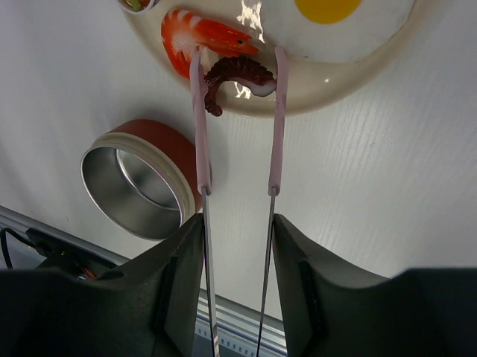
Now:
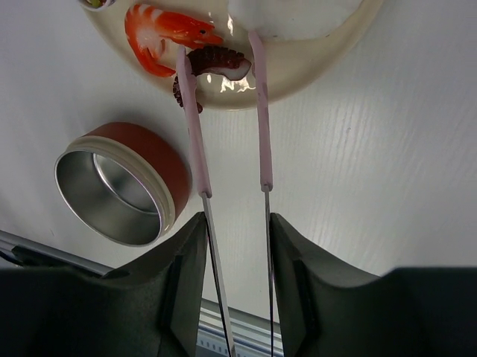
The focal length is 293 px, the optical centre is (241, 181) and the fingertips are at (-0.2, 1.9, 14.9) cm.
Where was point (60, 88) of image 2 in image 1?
[89, 84]
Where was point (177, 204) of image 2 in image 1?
[197, 202]
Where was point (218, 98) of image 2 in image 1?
[241, 104]
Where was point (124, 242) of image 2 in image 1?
[140, 235]
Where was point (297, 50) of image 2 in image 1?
[325, 71]
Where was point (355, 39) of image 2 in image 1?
[384, 67]
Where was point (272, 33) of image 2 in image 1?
[303, 54]
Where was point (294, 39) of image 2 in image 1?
[323, 61]
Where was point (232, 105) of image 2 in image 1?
[255, 111]
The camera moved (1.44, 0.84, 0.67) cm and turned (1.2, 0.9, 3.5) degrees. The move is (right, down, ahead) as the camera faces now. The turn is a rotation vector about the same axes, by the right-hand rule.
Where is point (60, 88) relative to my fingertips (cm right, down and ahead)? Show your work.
In image 1: (89, 84)
Lens distortion: small
Without the rotation = (89, 84) rotated by (-1.2, -0.9, -3.5) degrees = (79, 100)
Disparity in x = 79 - 60 = 19 px
Pixels from centre = 79 - 241 = -162 px
Depth = (focal length * move right - pixels from centre * move ahead) / disparity = (293 * 1.44 - (-162) * 0.67) / 19 = (421.92 - (-108.54)) / 19 = 530.46 / 19 = 27.9 cm
Right of the camera ≈ -17.5 cm
Down from the camera ≈ -9.0 cm
Offset = (right, down, depth) - fingertips = (-17.5, -9.0, 27.9) - (-0.2, 1.9, 14.9) = (-17.3, -10.9, 13.0) cm
Between the fingers? no
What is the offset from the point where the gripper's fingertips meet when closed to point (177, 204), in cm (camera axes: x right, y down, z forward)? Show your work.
In image 1: (197, 202)
Lens distortion: small
Without the rotation = (197, 202) rotated by (-1.2, -0.9, -3.5) degrees = (194, 211)
Disparity in x = 194 - 177 = 17 px
Pixels from centre = 194 - 241 = -47 px
Depth = (focal length * move right - pixels from centre * move ahead) / disparity = (293 * 1.44 - (-47) * 0.67) / 17 = (421.92 - (-31.49)) / 17 = 453.41 / 17 = 26.7 cm
Right of the camera = (x - centre x) * depth / focal length = (177 - 241) * 26.7 / 293 = -5.8 cm
Down from the camera = (y - centre y) * depth / focal length = (204 - 181) * 26.7 / 293 = 2.1 cm
Offset = (right, down, depth) - fingertips = (-5.8, 2.1, 26.7) - (-0.2, 1.9, 14.9) = (-5.6, 0.2, 11.8) cm
Between the fingers? no
